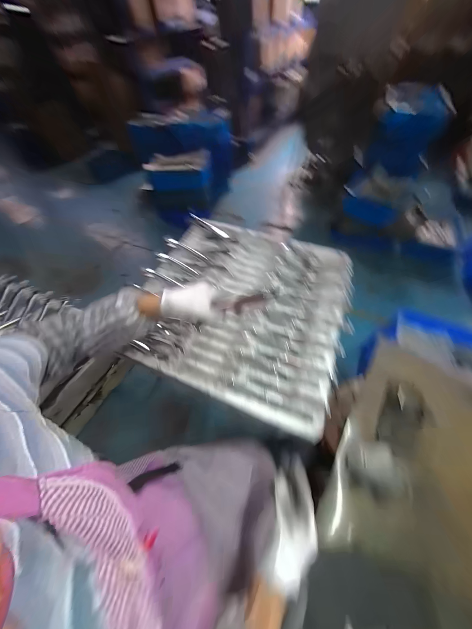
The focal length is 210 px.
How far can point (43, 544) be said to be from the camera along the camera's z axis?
0.554 ft

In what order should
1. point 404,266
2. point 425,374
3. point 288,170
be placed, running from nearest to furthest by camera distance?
point 425,374 < point 404,266 < point 288,170

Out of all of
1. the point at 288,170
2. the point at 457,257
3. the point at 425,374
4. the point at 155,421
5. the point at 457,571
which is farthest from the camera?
the point at 288,170

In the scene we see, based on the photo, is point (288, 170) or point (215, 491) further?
point (288, 170)

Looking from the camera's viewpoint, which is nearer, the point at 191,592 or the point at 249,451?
the point at 191,592

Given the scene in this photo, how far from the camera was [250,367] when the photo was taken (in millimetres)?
512

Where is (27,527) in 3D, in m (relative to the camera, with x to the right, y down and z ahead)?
(-0.169, 0.172, 0.168)

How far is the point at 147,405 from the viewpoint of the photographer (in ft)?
4.06

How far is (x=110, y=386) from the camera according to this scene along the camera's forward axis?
79.6 cm

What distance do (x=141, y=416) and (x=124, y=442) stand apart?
0.14 meters

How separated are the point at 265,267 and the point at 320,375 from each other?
36.4cm

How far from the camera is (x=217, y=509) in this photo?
41.3cm

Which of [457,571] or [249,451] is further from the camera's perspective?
[249,451]

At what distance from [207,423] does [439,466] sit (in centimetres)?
104.7

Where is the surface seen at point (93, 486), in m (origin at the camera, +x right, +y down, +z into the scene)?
(-0.159, 0.193, 0.233)

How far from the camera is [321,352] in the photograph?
1.637 ft

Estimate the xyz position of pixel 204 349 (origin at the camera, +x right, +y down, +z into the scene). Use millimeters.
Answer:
(-82, 90, 537)

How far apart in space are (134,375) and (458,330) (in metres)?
1.75

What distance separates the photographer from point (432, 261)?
1.81m

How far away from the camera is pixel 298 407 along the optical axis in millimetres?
438

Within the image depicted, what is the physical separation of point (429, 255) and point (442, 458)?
6.761 ft

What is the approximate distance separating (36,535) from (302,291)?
62.8 cm

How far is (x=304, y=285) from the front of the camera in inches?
25.04
